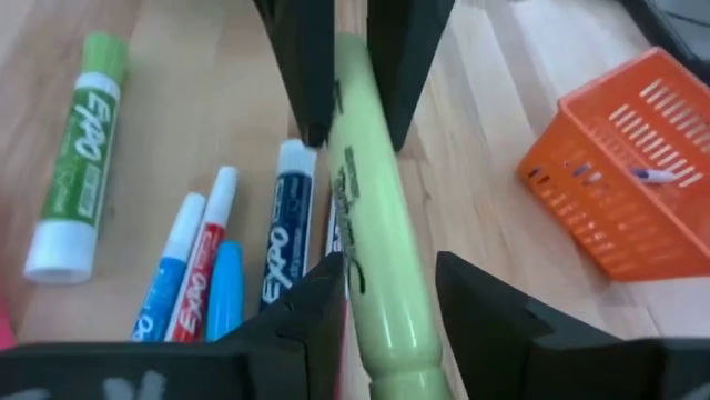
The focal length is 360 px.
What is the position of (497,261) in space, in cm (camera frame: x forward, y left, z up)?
(19.5, -7.6, -3.2)

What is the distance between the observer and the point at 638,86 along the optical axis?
26.7 cm

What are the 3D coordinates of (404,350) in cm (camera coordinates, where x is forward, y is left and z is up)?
(7.2, -1.0, -2.9)

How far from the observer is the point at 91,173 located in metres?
0.138

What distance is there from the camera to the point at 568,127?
18.4cm

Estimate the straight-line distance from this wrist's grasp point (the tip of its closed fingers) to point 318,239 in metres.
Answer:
0.066

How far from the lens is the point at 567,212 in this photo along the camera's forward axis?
21.3cm

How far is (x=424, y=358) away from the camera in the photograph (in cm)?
7.2

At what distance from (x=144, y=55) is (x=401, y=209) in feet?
0.596

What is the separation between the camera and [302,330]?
62mm

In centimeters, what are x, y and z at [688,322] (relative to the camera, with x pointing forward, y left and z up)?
(21.5, -19.9, -7.2)

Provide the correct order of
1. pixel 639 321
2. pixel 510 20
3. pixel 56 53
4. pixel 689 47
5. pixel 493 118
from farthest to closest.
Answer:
1. pixel 689 47
2. pixel 510 20
3. pixel 493 118
4. pixel 639 321
5. pixel 56 53

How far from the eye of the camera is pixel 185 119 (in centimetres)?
18.0

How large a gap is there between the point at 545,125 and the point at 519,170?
68 mm

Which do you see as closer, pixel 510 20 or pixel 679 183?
pixel 679 183

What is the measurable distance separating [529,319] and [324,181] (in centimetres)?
13.4

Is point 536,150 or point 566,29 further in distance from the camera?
point 566,29

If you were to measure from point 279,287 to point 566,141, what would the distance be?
0.533ft

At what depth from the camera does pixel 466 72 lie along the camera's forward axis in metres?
0.272

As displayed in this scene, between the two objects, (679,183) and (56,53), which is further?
(679,183)

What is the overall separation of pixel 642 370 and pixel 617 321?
203 mm

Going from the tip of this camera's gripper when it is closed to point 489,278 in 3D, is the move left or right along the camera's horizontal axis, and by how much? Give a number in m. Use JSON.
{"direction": "right", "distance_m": 0.021}

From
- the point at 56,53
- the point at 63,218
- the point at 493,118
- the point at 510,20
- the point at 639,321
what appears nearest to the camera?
the point at 63,218

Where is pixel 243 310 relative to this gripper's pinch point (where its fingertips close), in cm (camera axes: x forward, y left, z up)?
(2.8, 5.4, -2.2)

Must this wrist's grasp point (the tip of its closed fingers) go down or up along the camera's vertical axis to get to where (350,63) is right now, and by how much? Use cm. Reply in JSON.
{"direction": "up", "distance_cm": 5.8}

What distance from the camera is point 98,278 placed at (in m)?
0.135

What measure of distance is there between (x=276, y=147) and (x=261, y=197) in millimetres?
31
